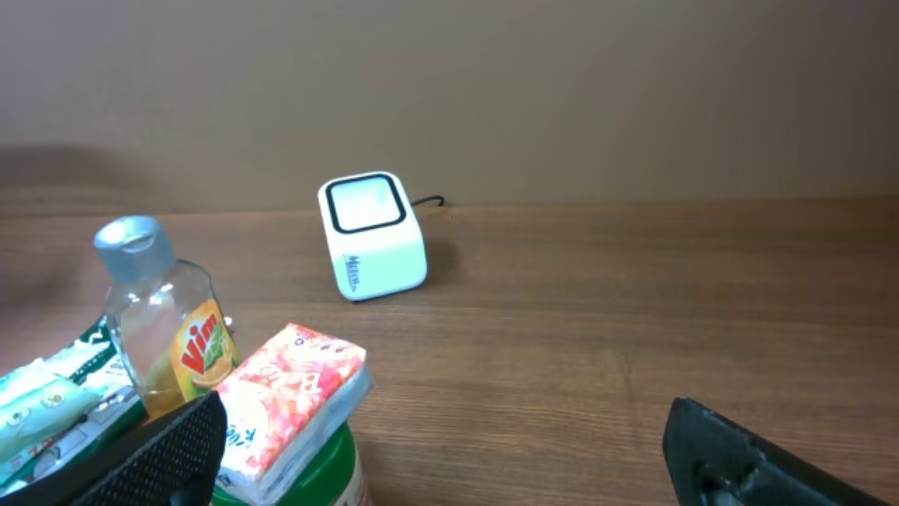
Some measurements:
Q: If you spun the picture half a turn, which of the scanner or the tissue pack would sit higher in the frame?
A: the tissue pack
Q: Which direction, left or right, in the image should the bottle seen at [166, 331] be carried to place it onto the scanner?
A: right
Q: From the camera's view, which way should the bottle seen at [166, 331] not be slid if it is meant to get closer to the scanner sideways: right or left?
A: left
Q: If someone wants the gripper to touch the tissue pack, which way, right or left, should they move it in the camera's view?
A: left
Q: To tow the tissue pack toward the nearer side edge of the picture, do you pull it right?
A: no
